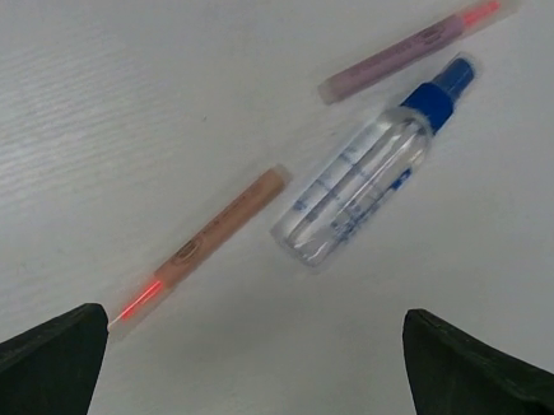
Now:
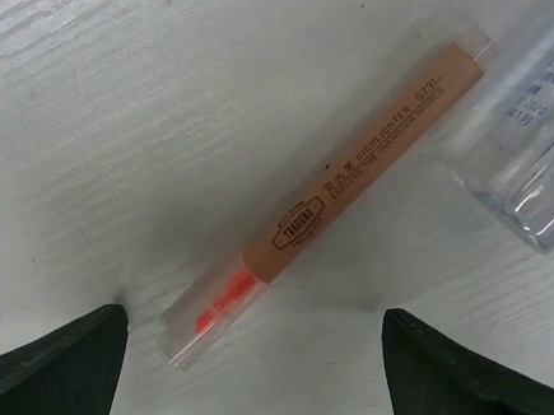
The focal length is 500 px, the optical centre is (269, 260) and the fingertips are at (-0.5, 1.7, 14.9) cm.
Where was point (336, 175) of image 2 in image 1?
[209, 227]
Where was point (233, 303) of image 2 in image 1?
[147, 303]
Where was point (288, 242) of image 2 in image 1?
[182, 261]
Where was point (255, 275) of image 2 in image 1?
[162, 282]
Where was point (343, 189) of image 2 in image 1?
[212, 234]
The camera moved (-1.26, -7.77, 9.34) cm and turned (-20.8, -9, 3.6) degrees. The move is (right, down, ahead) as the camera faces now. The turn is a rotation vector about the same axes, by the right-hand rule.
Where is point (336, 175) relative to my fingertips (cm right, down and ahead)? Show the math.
In image 1: (209, 227)
Lens distortion: small
Corrected for the turn = (209, 227) rotated by (20.8, 9, -3.6) degrees = (278, 34)
Parallax in y = 34 − 175 = -141 px
Pixels from centre = 34 − 260 = -226 px
Depth = (focal length × move down − pixels from centre × move ahead) / parallax = (500 × (-7.77) − (-226) × 9.34) / (-141) = (-3885 − (-2110.84)) / (-141) = -1774.16 / (-141) = 12.6 cm
Right of the camera = (x − centre x) × depth / focal length = (336 − 269) × 12.6 / 500 = 1.7 cm
Down from the camera = (y − centre y) × depth / focal length = (175 − 260) × 12.6 / 500 = -2.1 cm
Offset = (right, down, depth) − fingertips = (1.7, -2.1, 12.6) − (-0.5, 1.7, 14.9) = (2.2, -3.8, -2.3) cm
Is that point where the fingertips would close? no
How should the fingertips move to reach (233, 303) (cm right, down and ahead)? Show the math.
In image 1: (147, 303)
Lens distortion: small
Corrected for the turn = (147, 303) rotated by (20.8, 9, -3.6) degrees = (223, 124)
Parallax in y = 124 − 303 = -179 px
Pixels from centre = 124 − 260 = -136 px
Depth = (focal length × move down − pixels from centre × move ahead) / parallax = (500 × (-7.77) − (-136) × 9.34) / (-179) = (-3885 − (-1270.24)) / (-179) = -2614.76 / (-179) = 14.6 cm
Right of the camera = (x − centre x) × depth / focal length = (233 − 269) × 14.6 / 500 = -1.1 cm
Down from the camera = (y − centre y) × depth / focal length = (303 − 260) × 14.6 / 500 = 1.3 cm
Offset = (right, down, depth) − fingertips = (-1.1, 1.3, 14.6) − (-0.5, 1.7, 14.9) = (-0.6, -0.4, -0.3) cm
Is that point where the fingertips would close? yes
